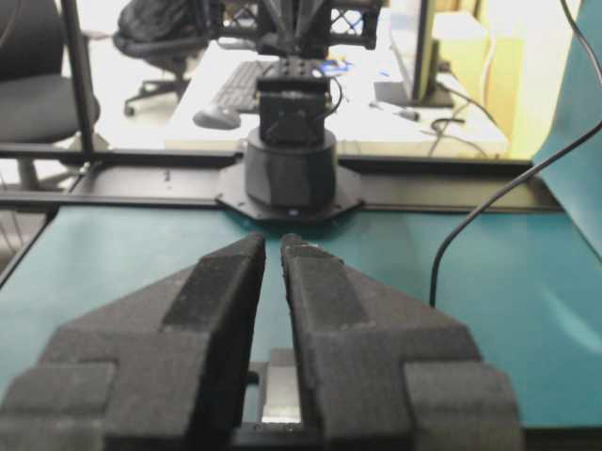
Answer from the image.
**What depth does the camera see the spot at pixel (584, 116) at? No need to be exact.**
686 mm

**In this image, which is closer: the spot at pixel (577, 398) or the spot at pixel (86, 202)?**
The spot at pixel (577, 398)

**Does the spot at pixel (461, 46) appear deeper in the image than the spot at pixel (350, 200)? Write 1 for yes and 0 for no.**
1

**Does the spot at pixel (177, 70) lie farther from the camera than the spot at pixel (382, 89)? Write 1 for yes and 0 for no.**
1

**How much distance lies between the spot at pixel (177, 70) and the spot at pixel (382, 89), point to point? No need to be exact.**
1983 mm

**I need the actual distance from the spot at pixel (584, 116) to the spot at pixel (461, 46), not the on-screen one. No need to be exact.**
1044 mm

